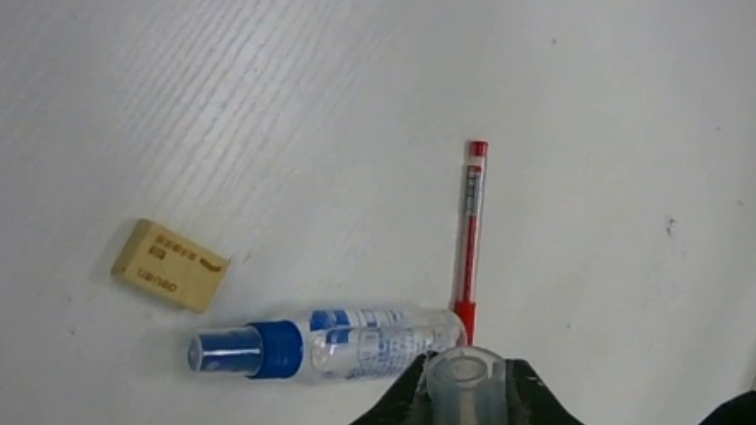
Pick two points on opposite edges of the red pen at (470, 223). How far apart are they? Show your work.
True size: about 9.4 cm
Opposite edges: (463, 323), (476, 140)
Size in pixels = sqrt((476 - 463)^2 + (323 - 140)^2) = 183 px
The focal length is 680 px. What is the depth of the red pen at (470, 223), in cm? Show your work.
Depth = focal length * true size / size in pixels = 680 * 9.4 / 183 = 34.9 cm
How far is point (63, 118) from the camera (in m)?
0.21
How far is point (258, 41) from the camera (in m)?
0.25
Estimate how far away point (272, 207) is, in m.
0.27
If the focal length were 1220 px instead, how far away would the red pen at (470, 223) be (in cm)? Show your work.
Depth = focal length * true size / size in pixels = 1220 * 9.4 / 183 = 62.7 cm
